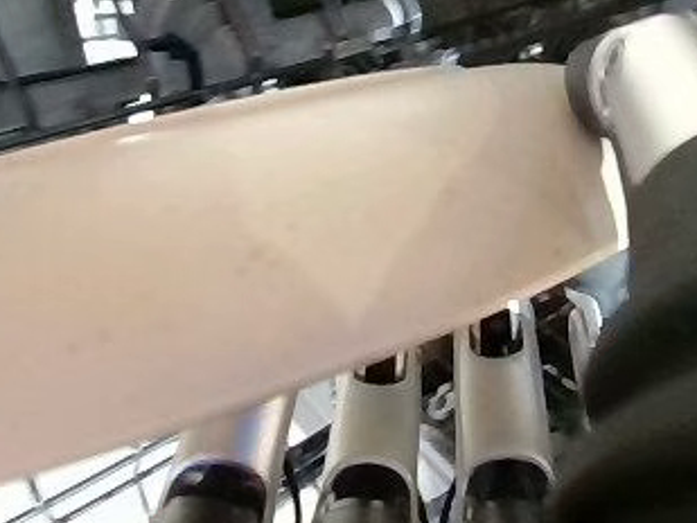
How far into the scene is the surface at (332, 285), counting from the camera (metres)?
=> 0.096 metres.
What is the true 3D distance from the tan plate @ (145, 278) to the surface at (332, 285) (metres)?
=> 0.024 metres.
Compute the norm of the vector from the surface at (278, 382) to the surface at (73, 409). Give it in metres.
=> 0.024 metres.
